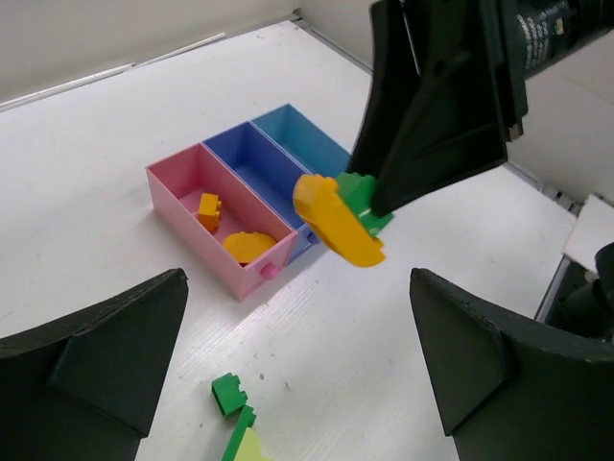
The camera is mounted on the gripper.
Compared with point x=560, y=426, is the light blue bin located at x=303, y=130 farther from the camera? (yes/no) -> yes
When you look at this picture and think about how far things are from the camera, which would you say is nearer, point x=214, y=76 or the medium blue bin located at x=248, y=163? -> The medium blue bin located at x=248, y=163 is closest.
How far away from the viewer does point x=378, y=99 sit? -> The depth is 23.2 centimetres.
